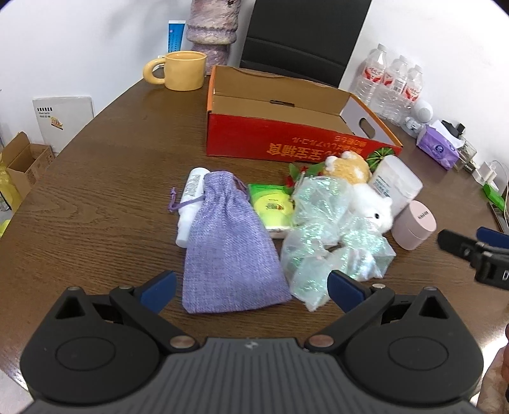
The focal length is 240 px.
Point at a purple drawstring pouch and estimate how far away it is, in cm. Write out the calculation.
Pixel: (229, 245)
Endpoints: (176, 243), (268, 235)
Size in the image = √((268 − 176)² + (243 − 235)²) = 92 px
Actual size ≈ 8.9 cm
Depth = focal length × actual size ÷ size in the image = 240 × 8.9 ÷ 92 = 23.2 cm
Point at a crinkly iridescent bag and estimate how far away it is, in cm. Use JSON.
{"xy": [321, 235], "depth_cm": 21.5}
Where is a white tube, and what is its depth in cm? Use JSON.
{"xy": [193, 187], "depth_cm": 24.9}
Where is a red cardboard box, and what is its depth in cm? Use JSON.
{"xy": [286, 140], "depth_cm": 31.8}
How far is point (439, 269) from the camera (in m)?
0.285
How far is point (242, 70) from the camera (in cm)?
42.6
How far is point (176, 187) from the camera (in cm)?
28.2
